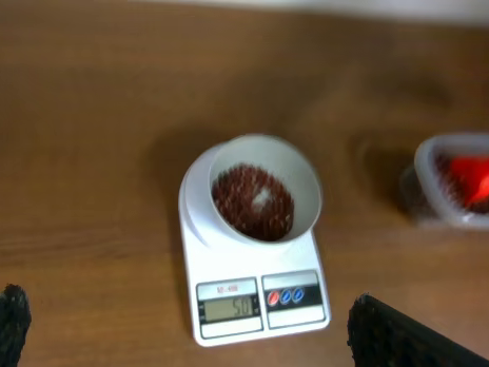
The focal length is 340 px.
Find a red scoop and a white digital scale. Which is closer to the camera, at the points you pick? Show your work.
Red scoop: at (476, 170), depth ≈ 42.2 cm
White digital scale: at (256, 285), depth ≈ 36.9 cm
Depths: 36.9 < 42.2
Closer to the camera: white digital scale
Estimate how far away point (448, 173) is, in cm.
43.4
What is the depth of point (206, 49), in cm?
52.1
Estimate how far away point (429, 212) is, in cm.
43.1
